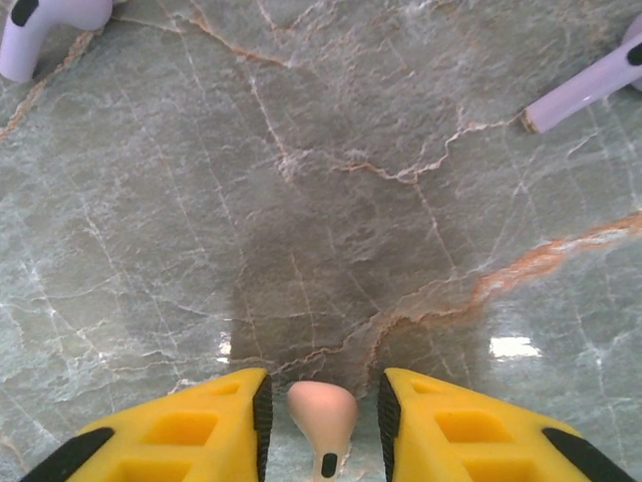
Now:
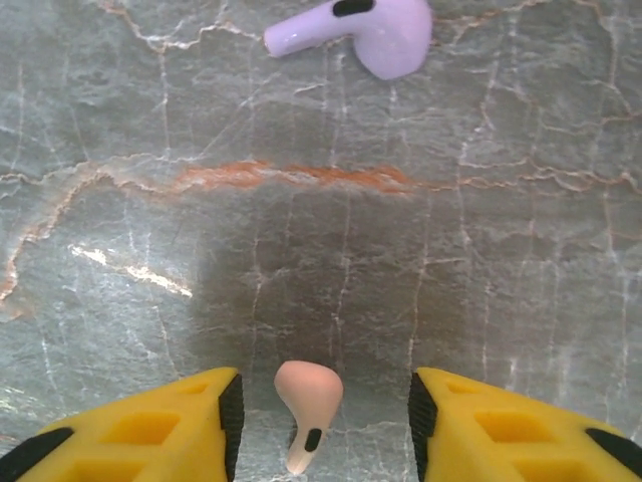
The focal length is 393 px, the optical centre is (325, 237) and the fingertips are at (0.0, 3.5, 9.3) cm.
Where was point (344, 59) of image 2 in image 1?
[610, 98]
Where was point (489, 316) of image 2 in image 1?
out of view
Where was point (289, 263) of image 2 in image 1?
[625, 326]
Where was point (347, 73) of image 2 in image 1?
[619, 110]
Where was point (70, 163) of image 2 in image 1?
[363, 320]
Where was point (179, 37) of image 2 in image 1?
[426, 160]
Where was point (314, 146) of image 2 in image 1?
[610, 198]
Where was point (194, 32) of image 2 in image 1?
[439, 149]
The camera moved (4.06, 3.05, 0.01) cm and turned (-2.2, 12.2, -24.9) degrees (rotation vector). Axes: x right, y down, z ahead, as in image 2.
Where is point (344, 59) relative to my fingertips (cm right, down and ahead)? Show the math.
Match in image 1: (610, 98)
Lens distortion: small
Without the rotation = (610, 98) rotated by (2.2, -12.2, 24.9) degrees = (531, 201)
Shift in x = 531 - 344 = 187 px
Pixels from centre = 531 - 325 = 206 px
Depth = (focal length · move right - pixels from centre · move ahead) / shift = (393 · 4.06 - 206 · 0.01) / 187 = (1595.58 - 2.06) / 187 = 1593.52 / 187 = 8.5 cm
Right of the camera = (x - centre x) · depth / focal length = (344 - 325) · 8.5 / 393 = 0.4 cm
Down from the camera = (y - centre y) · depth / focal length = (59 - 237) · 8.5 / 393 = -3.8 cm
Offset = (right, down, depth) - fingertips = (0.4, -3.8, 8.5) - (0.0, 3.5, 9.3) = (0.4, -7.3, -0.8) cm
Between the fingers? no
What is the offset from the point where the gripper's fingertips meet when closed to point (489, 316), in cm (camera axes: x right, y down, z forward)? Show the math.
Match in image 1: out of view, so can't triangulate
Estimated depth ≈ 9.6 cm
Right of the camera = (x - centre x) · depth / focal length = (489 - 325) · 9.6 / 393 = 4.0 cm
Down from the camera = (y - centre y) · depth / focal length = (316 - 237) · 9.6 / 393 = 1.9 cm
Offset = (right, down, depth) - fingertips = (4.0, 1.9, 9.6) - (0.0, 3.5, 9.3) = (4.0, -1.6, 0.3) cm
Between the fingers? maybe
